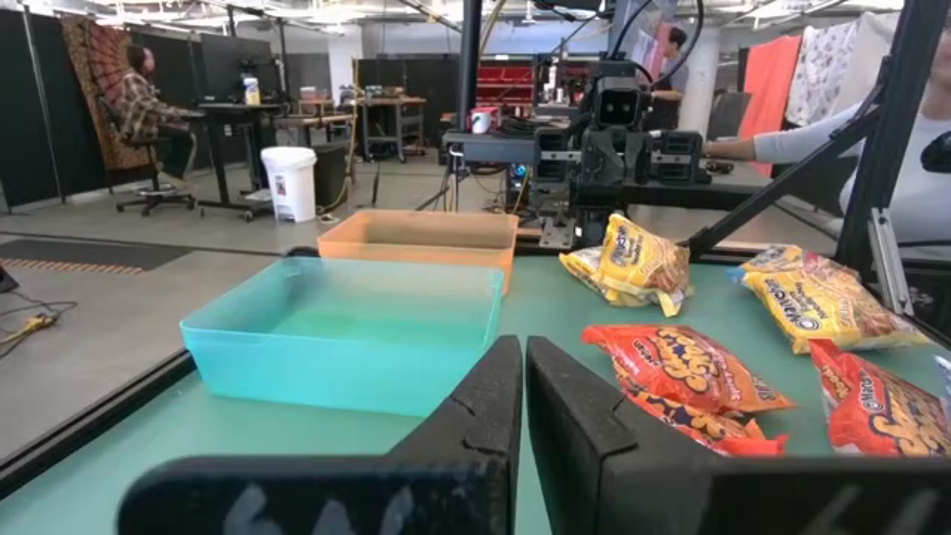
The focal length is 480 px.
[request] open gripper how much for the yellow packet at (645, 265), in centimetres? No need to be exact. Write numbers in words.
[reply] Eleven centimetres.
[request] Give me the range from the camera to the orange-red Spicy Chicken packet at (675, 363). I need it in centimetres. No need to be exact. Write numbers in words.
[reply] Thirty-eight centimetres.
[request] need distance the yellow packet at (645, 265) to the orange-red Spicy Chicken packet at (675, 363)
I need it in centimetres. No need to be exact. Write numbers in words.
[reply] Twenty-one centimetres.
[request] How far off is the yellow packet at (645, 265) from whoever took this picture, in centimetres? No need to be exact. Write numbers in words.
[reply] Fifty-seven centimetres.
